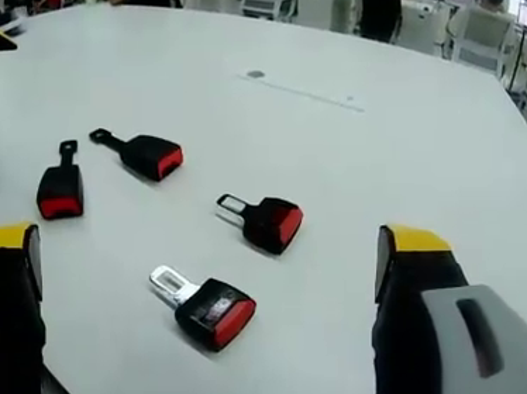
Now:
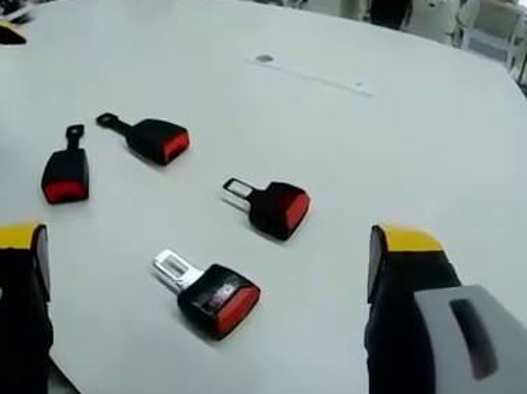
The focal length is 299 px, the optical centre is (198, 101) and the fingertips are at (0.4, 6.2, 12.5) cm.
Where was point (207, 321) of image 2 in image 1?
[205, 334]
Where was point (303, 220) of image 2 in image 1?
[296, 234]
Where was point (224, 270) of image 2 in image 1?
[220, 284]
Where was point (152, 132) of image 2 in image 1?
[146, 149]
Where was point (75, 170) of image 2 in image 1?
[69, 186]
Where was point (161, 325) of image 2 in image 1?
[158, 339]
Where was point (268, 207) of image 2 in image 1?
[260, 222]
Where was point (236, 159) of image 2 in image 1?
[228, 175]
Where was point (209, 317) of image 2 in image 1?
[206, 330]
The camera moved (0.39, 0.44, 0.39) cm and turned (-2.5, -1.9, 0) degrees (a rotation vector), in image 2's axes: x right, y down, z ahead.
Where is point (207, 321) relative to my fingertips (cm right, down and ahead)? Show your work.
Same point in image 1: (205, 334)
Lens distortion: too large to triangulate
Depth ≈ 16.4 cm
Right of the camera ≈ 0.6 cm
Down from the camera ≈ 15.1 cm
From the fingertips = (right, down, depth) − fingertips = (0.6, 15.1, 16.4) − (0.4, 6.2, 12.5) = (0.2, 8.9, 3.9) cm
Would the fingertips close on that exact spot? no
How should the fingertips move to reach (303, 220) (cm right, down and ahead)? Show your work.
Same point in image 1: (296, 234)
Lens distortion: too large to triangulate
Depth ≈ 27.0 cm
Right of the camera ≈ 10.6 cm
Down from the camera ≈ 12.0 cm
From the fingertips = (right, down, depth) − fingertips = (10.6, 12.0, 27.0) − (0.4, 6.2, 12.5) = (10.2, 5.8, 14.5) cm
Would the fingertips close on that exact spot? no
